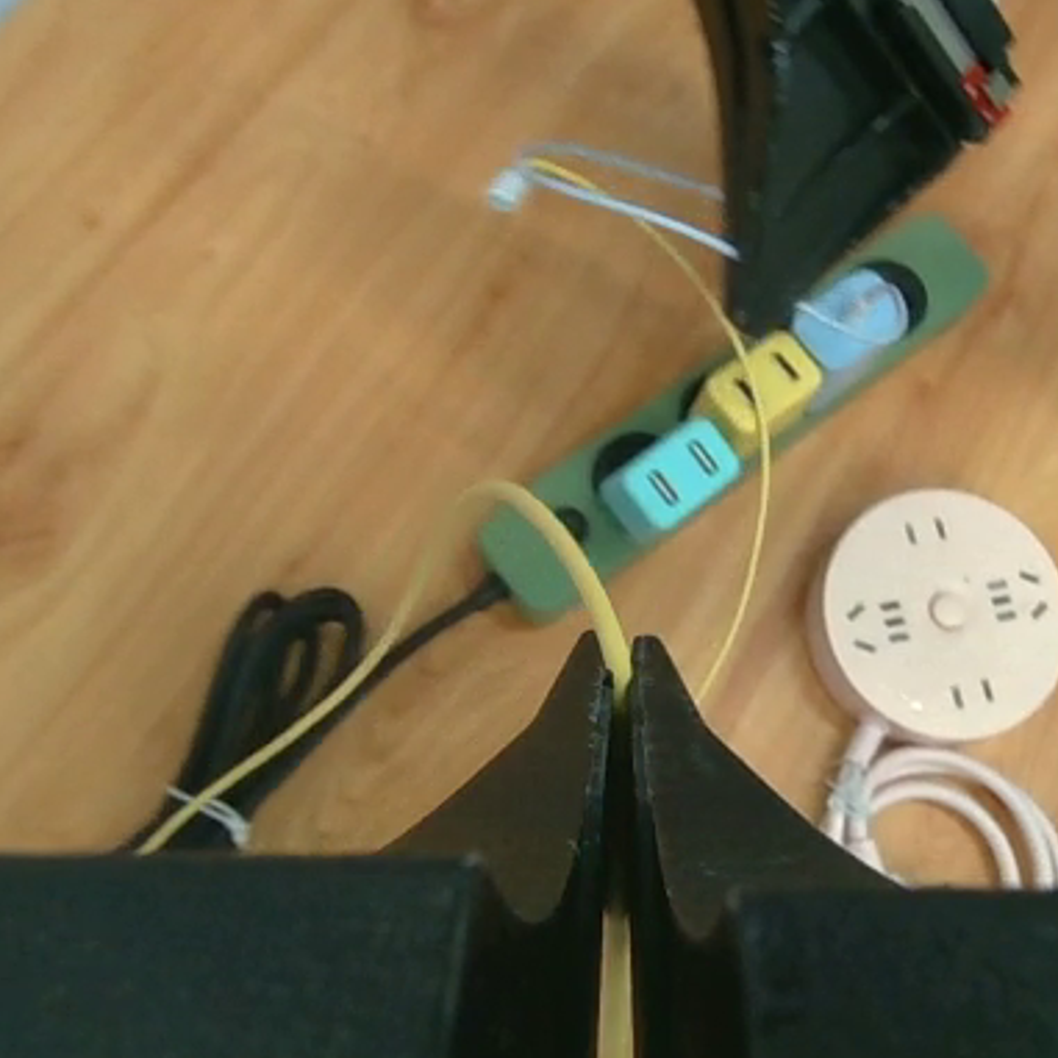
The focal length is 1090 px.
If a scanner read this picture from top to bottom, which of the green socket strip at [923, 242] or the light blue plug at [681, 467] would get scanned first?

the green socket strip

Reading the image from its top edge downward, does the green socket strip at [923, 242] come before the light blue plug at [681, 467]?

yes

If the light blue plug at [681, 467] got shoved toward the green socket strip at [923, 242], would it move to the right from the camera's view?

yes

